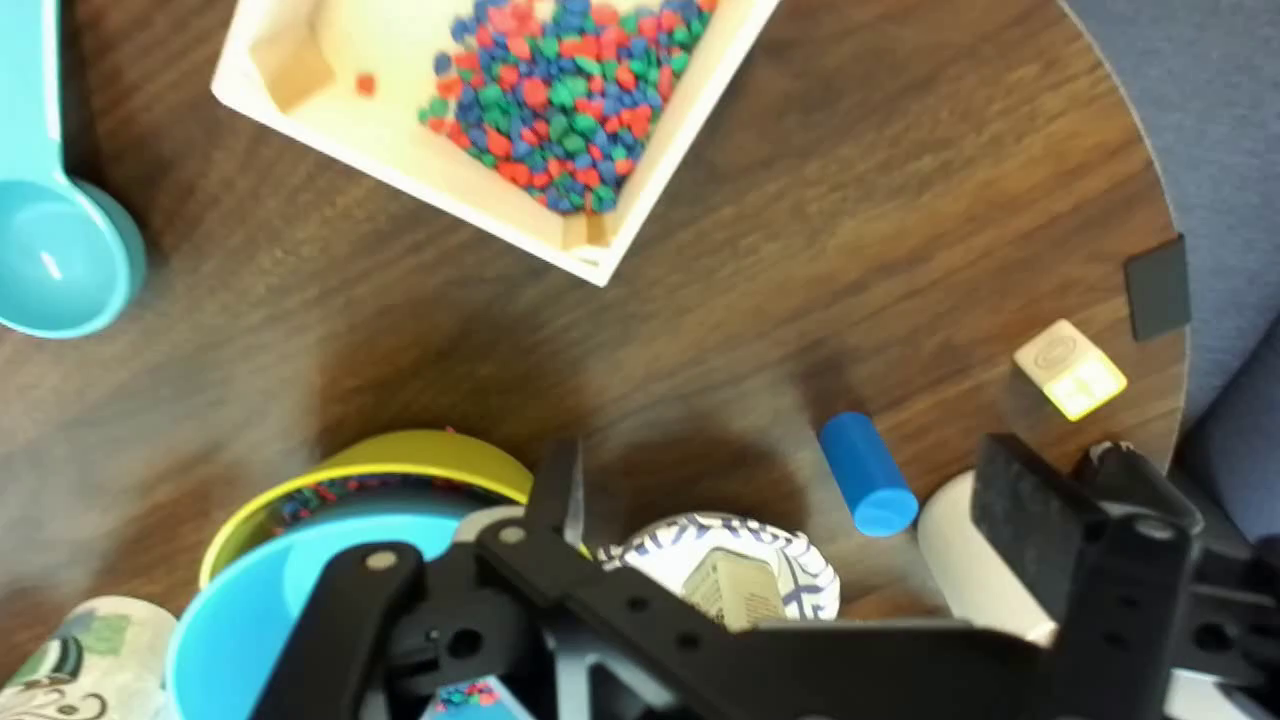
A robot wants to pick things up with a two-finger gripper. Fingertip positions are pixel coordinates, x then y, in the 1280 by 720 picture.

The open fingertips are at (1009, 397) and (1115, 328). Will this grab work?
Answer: Yes

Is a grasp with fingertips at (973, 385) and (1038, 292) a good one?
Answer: No

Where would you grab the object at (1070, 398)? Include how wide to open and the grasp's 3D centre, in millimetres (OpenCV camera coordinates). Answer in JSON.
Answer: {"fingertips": [[1000, 375], [1116, 340]], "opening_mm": 54, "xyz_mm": [195, -3, 346]}

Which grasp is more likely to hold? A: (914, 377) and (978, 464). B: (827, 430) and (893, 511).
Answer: B

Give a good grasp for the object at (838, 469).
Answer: [[815, 489], [914, 448]]

